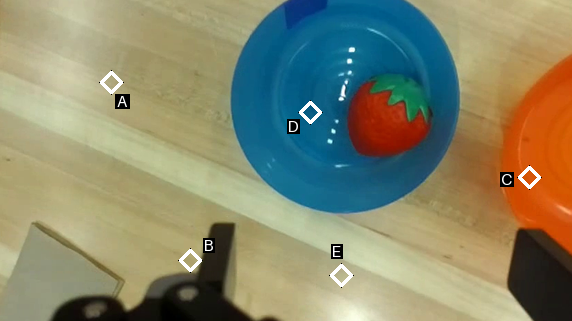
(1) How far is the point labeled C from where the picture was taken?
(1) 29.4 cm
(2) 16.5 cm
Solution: 1
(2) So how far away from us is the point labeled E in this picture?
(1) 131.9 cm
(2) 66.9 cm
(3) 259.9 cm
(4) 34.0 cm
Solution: 4
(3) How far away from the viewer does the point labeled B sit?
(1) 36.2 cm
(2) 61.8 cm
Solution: 1
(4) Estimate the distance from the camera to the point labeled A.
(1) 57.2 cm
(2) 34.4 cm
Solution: 2
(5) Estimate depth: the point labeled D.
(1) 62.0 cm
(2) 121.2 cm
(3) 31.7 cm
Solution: 3
